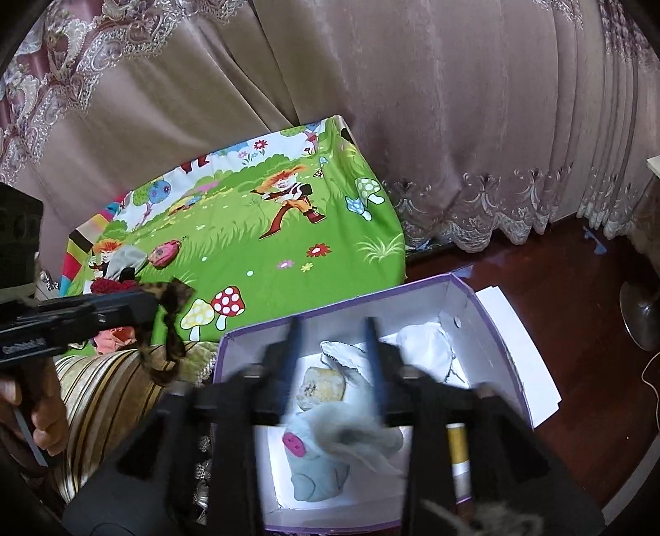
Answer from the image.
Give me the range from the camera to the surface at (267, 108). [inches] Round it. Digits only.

25

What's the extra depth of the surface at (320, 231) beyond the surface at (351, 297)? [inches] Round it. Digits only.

4

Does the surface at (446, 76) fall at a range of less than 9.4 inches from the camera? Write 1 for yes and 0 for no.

0

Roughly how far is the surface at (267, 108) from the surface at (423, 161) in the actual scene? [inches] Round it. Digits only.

19

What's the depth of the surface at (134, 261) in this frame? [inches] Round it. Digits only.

18

